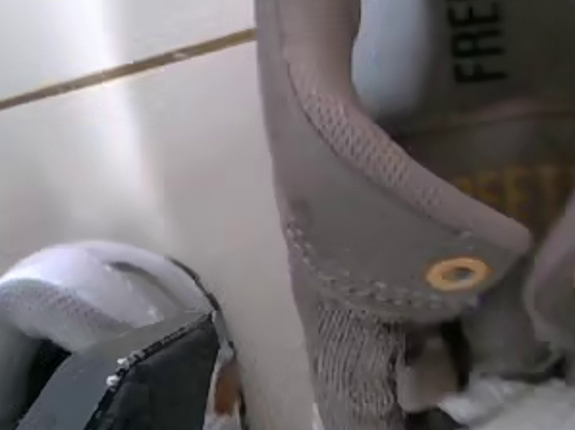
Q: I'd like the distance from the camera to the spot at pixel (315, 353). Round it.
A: That's 11 cm.
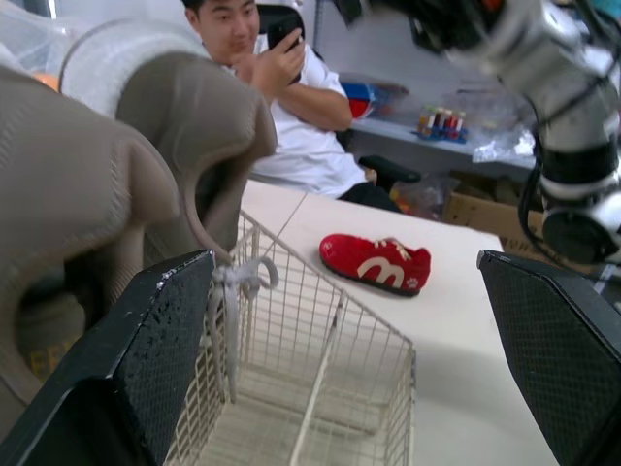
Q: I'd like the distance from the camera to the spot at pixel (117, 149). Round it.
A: That's 9 cm.
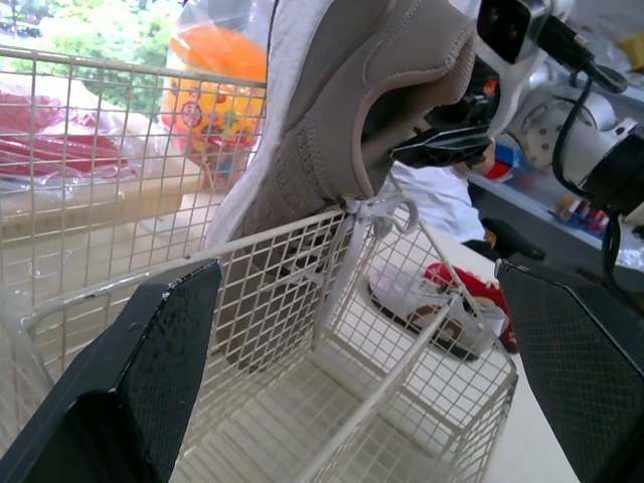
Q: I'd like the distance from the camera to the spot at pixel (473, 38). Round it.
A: That's 18 cm.
